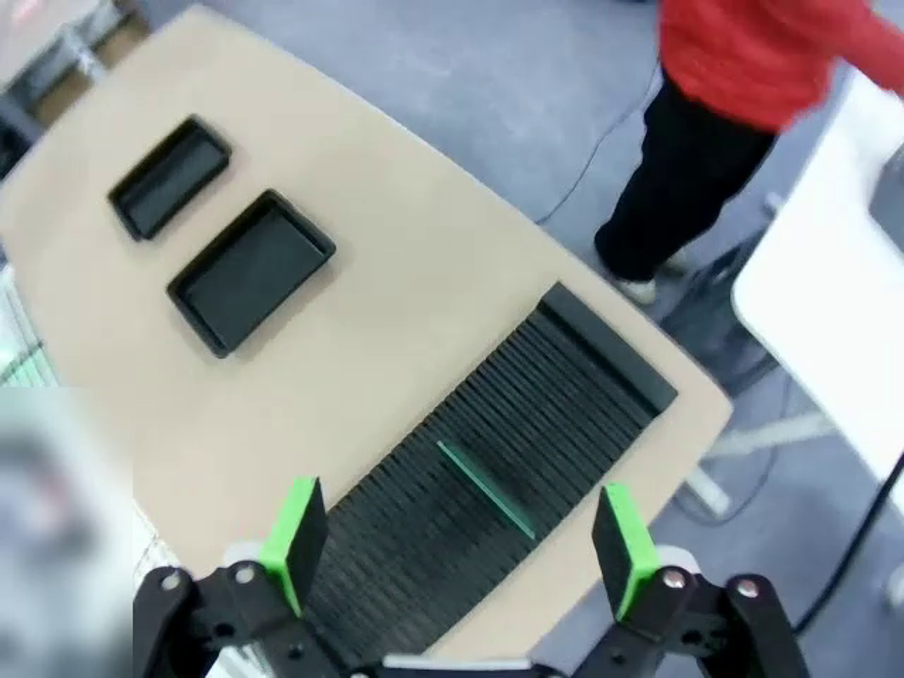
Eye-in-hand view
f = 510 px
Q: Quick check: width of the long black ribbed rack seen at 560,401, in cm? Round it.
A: About 18 cm
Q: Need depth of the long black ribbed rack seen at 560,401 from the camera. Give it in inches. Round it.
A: About 21 in
